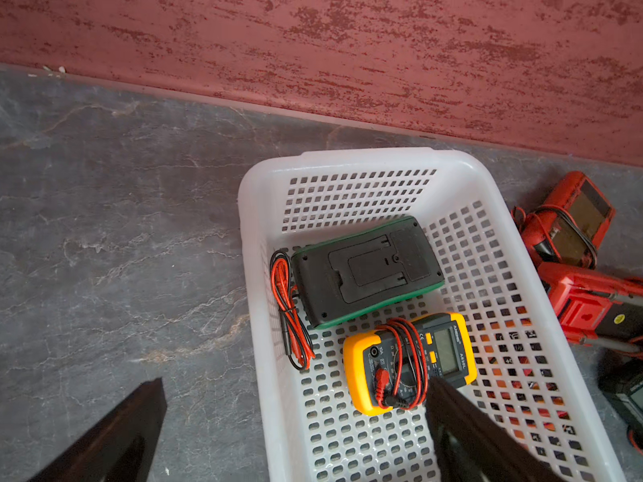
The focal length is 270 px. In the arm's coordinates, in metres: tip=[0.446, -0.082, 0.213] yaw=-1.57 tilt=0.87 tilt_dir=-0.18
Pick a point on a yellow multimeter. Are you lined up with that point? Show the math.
Yellow multimeter: at (407, 370)
Spot straight below the gripper: (264, 374)
Offset right in the image: about 0.136 m
Offset up in the image: about -0.001 m
Image right, in the arm's axes = (cos(yaw), sin(yaw)) = (cos(-1.57), sin(-1.57)) = (0.001, -1.000)
Image up, in the arm's axes = (-sin(yaw), cos(yaw)) = (1.000, 0.001)
Move = offset right * image right + offset up * image up = 0.136 * (0.001, -1.000) + (-0.001) * (1.000, 0.001) = (-0.001, -0.136) m
New position = tip + move = (0.446, -0.082) + (-0.001, -0.136) = (0.445, -0.218) m
Length of the move = sqrt((-0.001)^2 + (-0.136)^2) = 0.136 m
Lined up (within 0.02 m)? 0.136 >= 0.02, so no
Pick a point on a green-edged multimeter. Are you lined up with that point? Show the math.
Green-edged multimeter: at (368, 270)
Spot straight below the gripper: (264, 374)
Offset right in the image: about 0.114 m
Offset up in the image: about 0.089 m
Image right, in the arm's axes = (cos(yaw), sin(yaw)) = (cos(-1.57), sin(-1.57)) = (0.001, -1.000)
Image up, in the arm's axes = (-sin(yaw), cos(yaw)) = (1.000, 0.001)
Move = offset right * image right + offset up * image up = 0.114 * (0.001, -1.000) + 0.089 * (1.000, 0.001) = (0.089, -0.114) m
New position = tip + move = (0.446, -0.082) + (0.089, -0.114) = (0.535, -0.196) m
Length of the move = sqrt(0.089^2 + (-0.114)^2) = 0.145 m
Lined up (within 0.02 m)? 0.145 >= 0.02, so no
